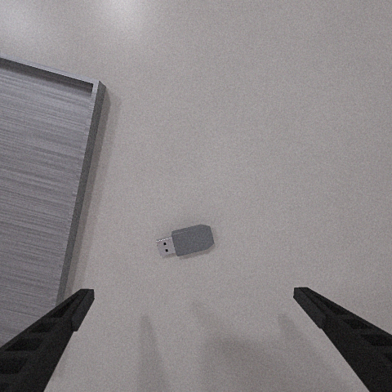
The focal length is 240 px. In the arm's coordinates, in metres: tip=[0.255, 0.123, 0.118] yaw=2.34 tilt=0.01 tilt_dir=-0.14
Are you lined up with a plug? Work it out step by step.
Plug: pixel (186, 241)
Where the gripper would land: (187, 241)
Offset right in the picture ≈ -0.001 m
Offset up in the picture ≈ 0.001 m
Picture right, in the arm's axes = (cos(yaw), sin(yaw)) = (cos(2.34), sin(2.34)) = (-0.696, 0.718)
Picture up, in the arm's axes = (-sin(yaw), cos(yaw)) = (-0.718, -0.696)
Move = offset right × picture right + offset up × picture up = -0.001 × (-0.696, 0.718) + 0.001 × (-0.718, -0.696) = (0.000, -0.001) m
Target = tip + move = (0.255, 0.123) + (0.000, -0.001) = (0.255, 0.122) m
Distance to move = √(0.000² + (-0.001)²) = 0.001 m
Lined up (within 0.02 m)? 0.001 < 0.02, so yes
